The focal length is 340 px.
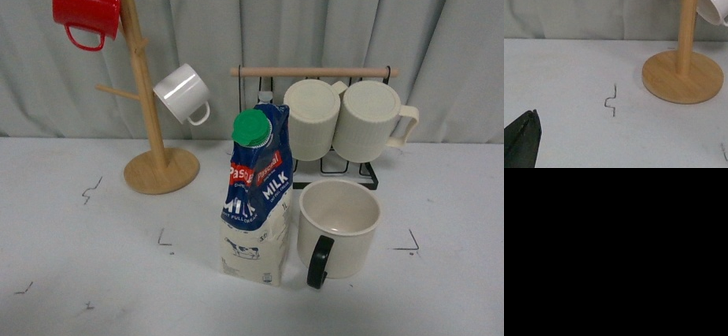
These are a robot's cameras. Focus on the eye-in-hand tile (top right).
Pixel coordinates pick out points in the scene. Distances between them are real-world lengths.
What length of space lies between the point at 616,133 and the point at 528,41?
28.5 centimetres

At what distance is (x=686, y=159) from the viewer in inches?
16.13

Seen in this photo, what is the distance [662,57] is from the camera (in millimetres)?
552

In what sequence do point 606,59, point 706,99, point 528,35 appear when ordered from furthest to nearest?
1. point 528,35
2. point 606,59
3. point 706,99

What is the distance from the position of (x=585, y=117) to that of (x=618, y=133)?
5.3cm

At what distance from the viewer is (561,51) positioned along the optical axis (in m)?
0.605

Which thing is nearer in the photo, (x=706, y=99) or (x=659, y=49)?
(x=706, y=99)

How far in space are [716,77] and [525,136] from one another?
453 mm

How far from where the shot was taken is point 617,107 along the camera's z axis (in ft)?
1.592

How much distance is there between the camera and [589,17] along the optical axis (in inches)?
22.97

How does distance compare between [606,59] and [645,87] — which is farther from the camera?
[606,59]

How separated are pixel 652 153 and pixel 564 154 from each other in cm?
10.4

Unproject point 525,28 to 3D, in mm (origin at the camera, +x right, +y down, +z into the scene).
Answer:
(-159, -99, 615)

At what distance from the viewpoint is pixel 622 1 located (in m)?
0.554

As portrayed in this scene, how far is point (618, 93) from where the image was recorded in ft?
1.675

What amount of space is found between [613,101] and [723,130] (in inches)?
6.12

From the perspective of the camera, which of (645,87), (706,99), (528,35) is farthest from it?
(528,35)

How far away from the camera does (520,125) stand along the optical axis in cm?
9.4

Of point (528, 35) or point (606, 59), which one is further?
point (528, 35)

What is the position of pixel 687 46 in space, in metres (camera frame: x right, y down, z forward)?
(0.102, -0.053, 0.482)

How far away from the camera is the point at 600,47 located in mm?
611

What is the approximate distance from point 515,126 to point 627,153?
13.31 inches

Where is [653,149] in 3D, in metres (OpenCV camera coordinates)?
(0.046, 0.078, 0.424)
